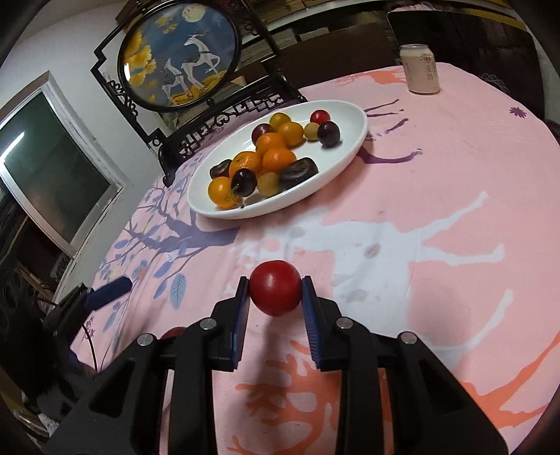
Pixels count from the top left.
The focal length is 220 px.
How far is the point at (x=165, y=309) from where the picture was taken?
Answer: 0.202 metres
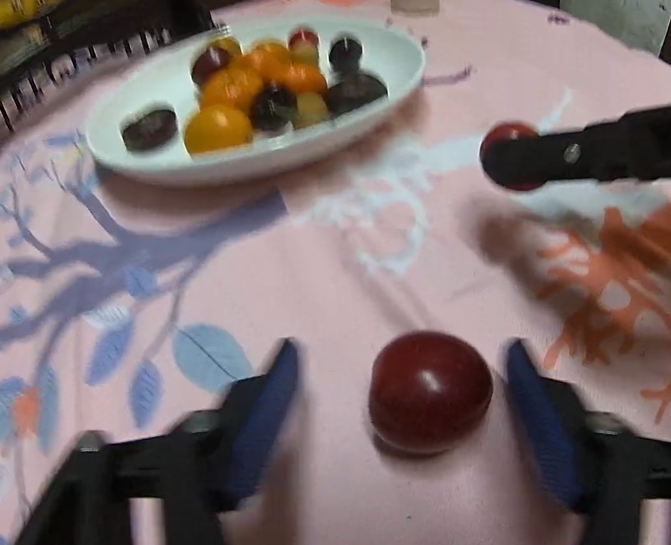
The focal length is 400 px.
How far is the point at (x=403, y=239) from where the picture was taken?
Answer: 0.182 metres
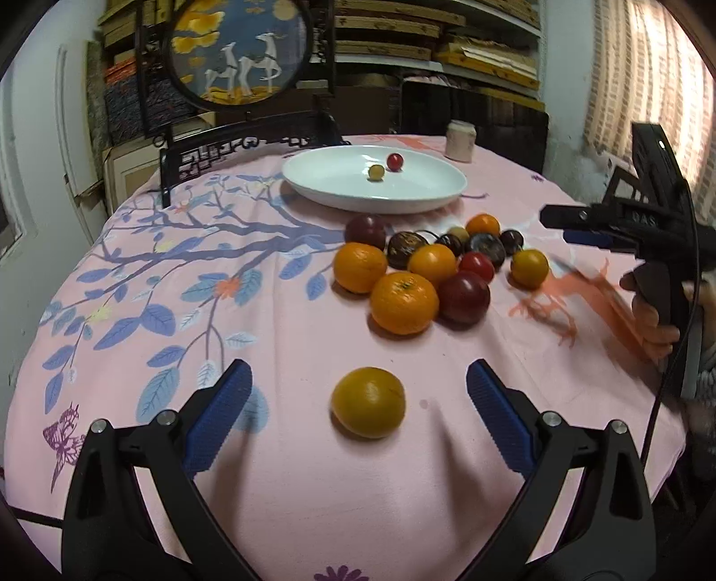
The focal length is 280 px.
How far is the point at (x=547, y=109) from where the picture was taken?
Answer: 1.162 metres
